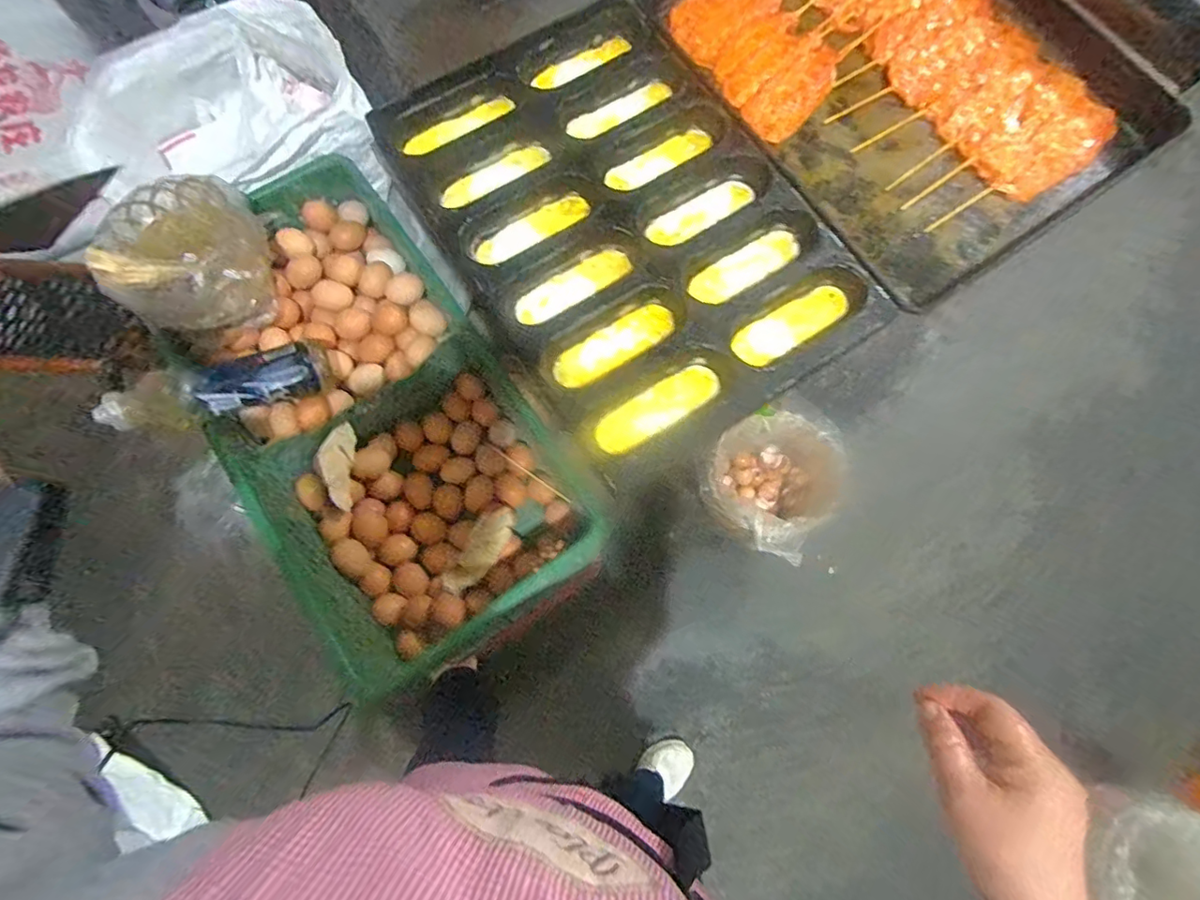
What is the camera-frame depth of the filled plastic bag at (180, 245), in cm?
65.4
